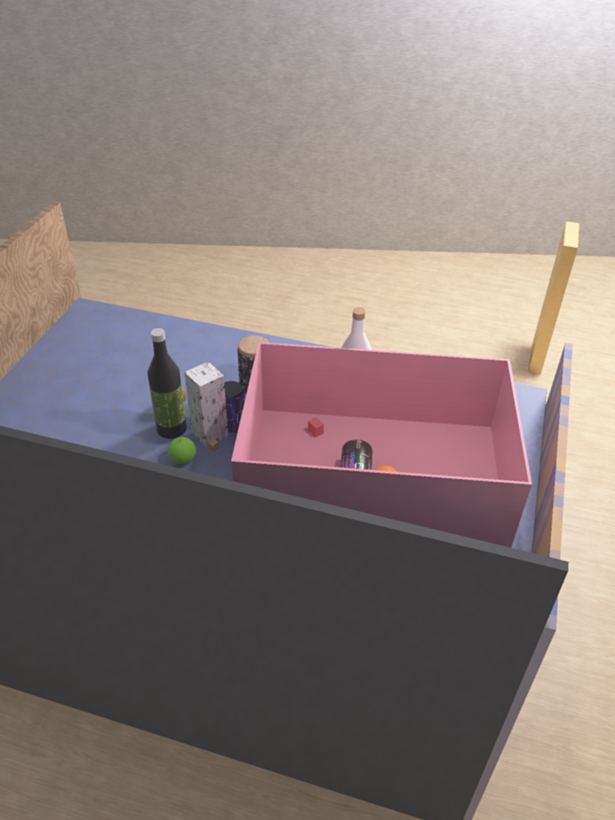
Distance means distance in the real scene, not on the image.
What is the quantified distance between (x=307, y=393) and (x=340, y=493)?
0.415 m

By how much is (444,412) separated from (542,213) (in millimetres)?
2580

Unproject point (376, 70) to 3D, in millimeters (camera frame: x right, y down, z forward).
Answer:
(332, -1628, 3573)

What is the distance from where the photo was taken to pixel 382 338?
360.4 centimetres

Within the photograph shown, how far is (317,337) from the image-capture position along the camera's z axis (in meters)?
3.600

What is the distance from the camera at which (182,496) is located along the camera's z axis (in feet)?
4.515

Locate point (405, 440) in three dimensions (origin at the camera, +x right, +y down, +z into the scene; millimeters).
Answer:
(246, 75, 1868)

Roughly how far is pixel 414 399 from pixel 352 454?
0.838ft

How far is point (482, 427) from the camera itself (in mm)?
1907

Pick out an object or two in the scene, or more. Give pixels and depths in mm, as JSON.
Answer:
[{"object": "can", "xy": [234, 404], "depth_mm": 1815}, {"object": "block", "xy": [315, 427], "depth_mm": 1848}]

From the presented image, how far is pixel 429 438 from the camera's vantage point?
1873 millimetres

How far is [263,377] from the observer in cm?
186.6

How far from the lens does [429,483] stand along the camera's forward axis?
4.904 feet

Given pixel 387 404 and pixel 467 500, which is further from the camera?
pixel 387 404

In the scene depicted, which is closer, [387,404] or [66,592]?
[66,592]

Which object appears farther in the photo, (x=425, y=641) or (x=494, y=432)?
(x=494, y=432)

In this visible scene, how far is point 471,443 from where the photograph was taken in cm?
186.3

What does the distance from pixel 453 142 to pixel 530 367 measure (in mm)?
1264
